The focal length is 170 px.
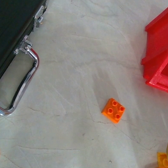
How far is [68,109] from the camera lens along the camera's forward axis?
0.878ft

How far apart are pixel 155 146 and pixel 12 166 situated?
239 millimetres

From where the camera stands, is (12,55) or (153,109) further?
(153,109)

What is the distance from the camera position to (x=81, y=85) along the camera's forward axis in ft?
0.947

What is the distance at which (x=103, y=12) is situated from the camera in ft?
1.171

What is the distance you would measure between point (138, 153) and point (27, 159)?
0.182 meters

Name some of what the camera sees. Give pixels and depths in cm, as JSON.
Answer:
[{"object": "single orange square brick", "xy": [113, 110], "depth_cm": 28.5}, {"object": "chrome handle", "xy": [24, 89], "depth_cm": 24.5}]

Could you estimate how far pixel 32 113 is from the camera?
246 millimetres

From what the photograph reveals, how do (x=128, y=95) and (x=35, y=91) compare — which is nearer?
(x=35, y=91)

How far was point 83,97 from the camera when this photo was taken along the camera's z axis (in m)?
0.283

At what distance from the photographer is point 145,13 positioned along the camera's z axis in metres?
0.406

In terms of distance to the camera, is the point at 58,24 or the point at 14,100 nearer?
the point at 14,100

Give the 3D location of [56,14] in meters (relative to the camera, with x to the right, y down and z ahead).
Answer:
(-0.051, -0.131, 0.313)

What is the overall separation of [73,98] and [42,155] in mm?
96

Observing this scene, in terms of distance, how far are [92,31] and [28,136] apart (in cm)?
22.3

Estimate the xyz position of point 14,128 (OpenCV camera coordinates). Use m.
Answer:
(-0.096, 0.062, 0.232)

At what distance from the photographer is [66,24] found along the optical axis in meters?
0.314

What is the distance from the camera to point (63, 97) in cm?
27.0
